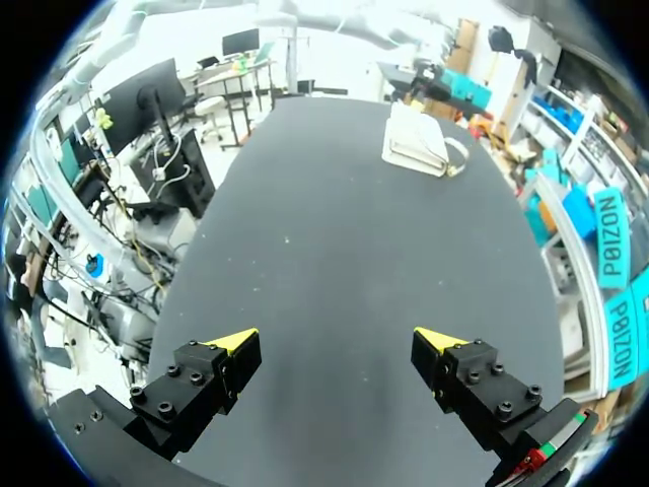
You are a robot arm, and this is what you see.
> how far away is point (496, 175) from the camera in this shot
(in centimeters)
45.9 cm.
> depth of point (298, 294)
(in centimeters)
25.0 cm.
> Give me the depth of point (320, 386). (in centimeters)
19.6 cm.
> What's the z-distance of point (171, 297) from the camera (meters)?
0.227 m.
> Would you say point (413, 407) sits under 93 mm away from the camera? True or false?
False.
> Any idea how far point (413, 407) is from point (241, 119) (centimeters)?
283.5 cm.
